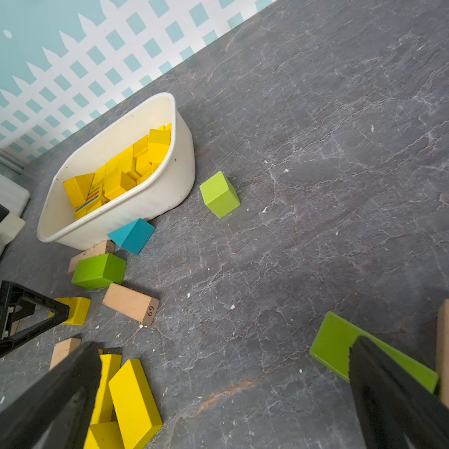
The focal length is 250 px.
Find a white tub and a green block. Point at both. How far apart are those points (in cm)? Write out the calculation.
White tub: pixel (151, 198), depth: about 29.6 cm
Green block: pixel (221, 200), depth: about 26.5 cm
Difference in the image plane: about 8.2 cm
Depth difference = 29.6 - 26.5 = 3.1 cm
Straight-line distance = sqrt(difference in the image plane^2 + depth difference^2) = sqrt(8.2^2 + 3.1^2) = 8.8 cm
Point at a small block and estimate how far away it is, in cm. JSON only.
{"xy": [124, 300], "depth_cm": 28.1}
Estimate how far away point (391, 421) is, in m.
0.079
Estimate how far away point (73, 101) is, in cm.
66.1
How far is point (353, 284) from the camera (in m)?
0.191
